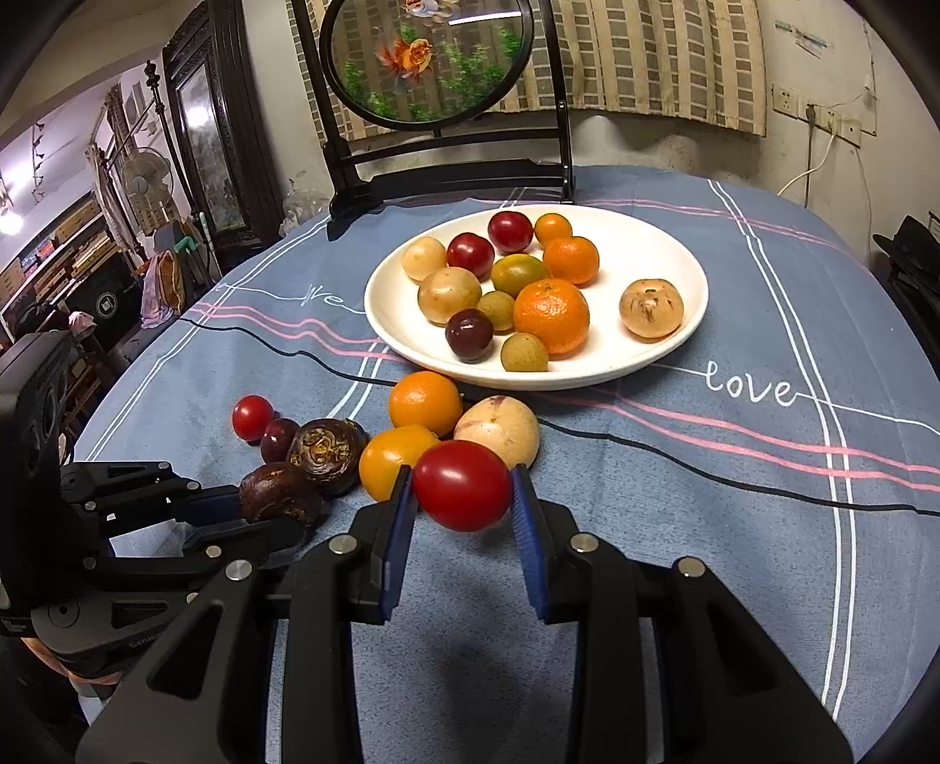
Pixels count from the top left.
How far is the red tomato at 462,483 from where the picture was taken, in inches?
~4.1 inches
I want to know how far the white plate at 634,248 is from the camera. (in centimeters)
~27.6 centimeters
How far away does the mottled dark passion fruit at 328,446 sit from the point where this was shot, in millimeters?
~176 millimeters
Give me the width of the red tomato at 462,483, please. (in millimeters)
~31 millimeters
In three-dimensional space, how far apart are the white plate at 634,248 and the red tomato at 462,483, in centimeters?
~27.2 centimeters
